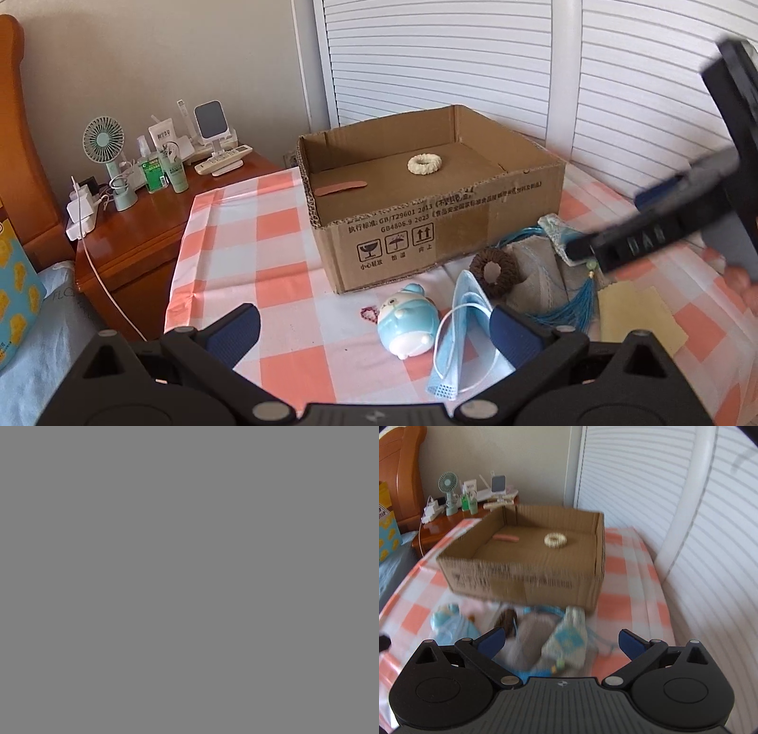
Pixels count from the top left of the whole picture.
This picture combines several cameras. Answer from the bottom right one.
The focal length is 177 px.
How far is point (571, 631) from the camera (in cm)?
20.6
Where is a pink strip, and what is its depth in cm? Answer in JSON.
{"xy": [506, 537], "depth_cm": 37.7}
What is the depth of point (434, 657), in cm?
6.3
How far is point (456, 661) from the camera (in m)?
0.074
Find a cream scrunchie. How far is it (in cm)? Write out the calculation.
Location: (555, 540)
Endpoints: (544, 540), (567, 540)
Size in pixels = 567 − 544 = 23 px
True size ≈ 4.8 cm
Distance from the camera = focal length × true size / size in pixels = 177 × 4.8 / 23 = 36.9 cm
